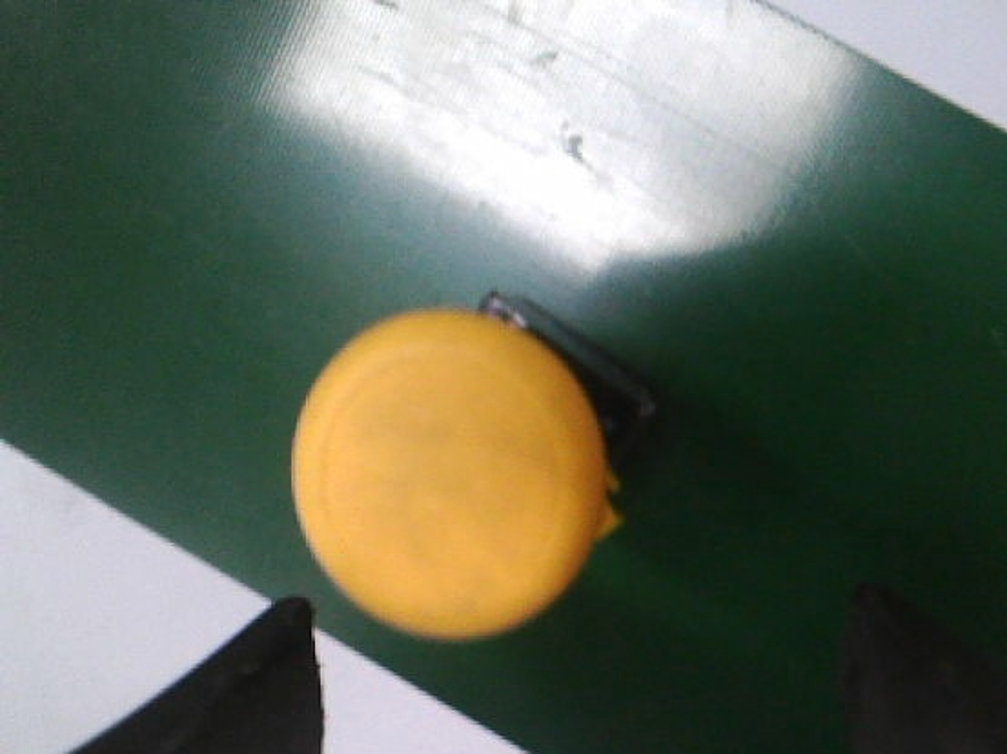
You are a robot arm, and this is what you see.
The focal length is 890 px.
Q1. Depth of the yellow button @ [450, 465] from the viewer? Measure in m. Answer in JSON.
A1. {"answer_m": 0.104}

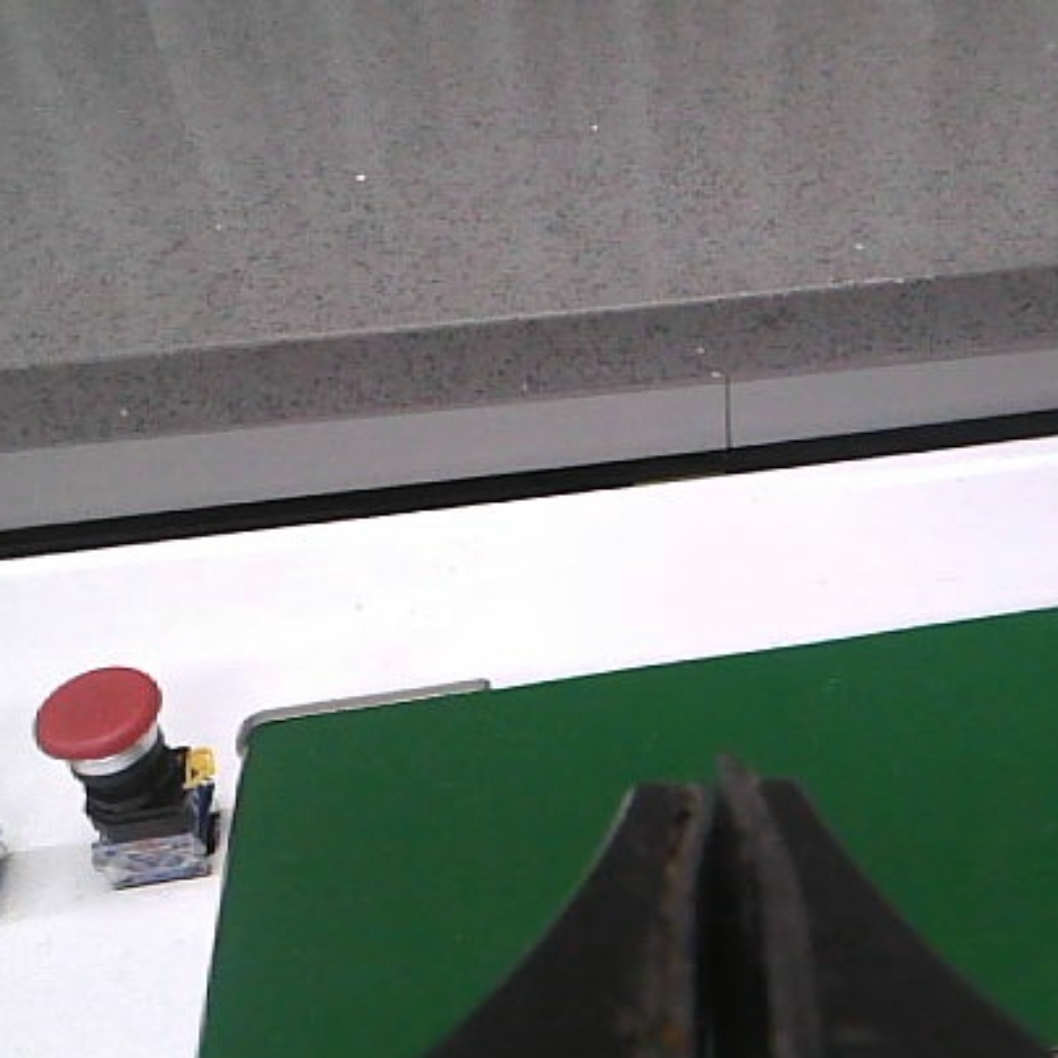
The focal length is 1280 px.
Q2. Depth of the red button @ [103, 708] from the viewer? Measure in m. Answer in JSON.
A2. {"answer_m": 0.409}

